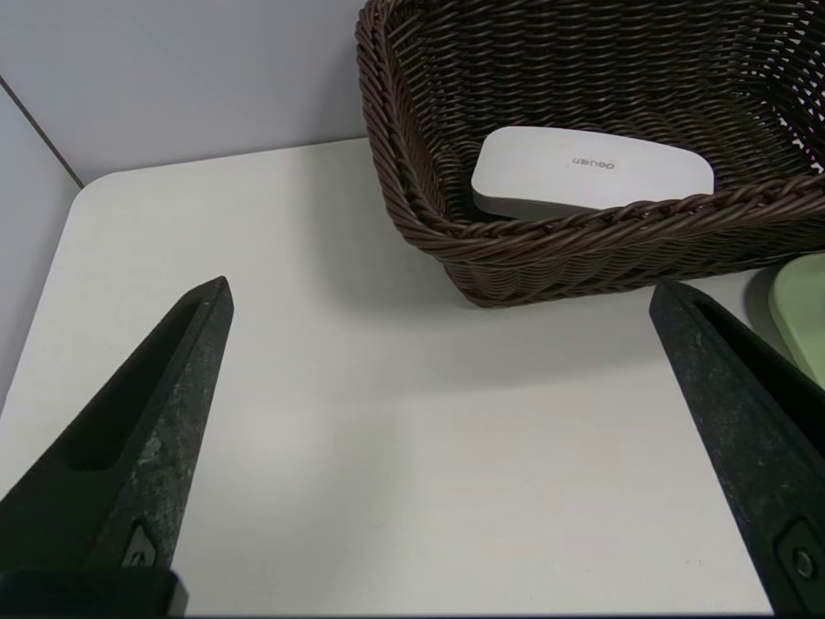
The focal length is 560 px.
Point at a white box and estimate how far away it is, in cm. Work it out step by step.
Pixel: (587, 171)
Edges: (473, 173), (713, 173)
Span in the image = 713 − 473 = 240 px
Physical span ≈ 13.2 cm
Distance = focal length × physical span ÷ span in the image = 560 × 13.2 ÷ 240 = 30.8 cm
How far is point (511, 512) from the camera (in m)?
0.257
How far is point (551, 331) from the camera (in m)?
0.306
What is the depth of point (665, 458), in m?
0.262
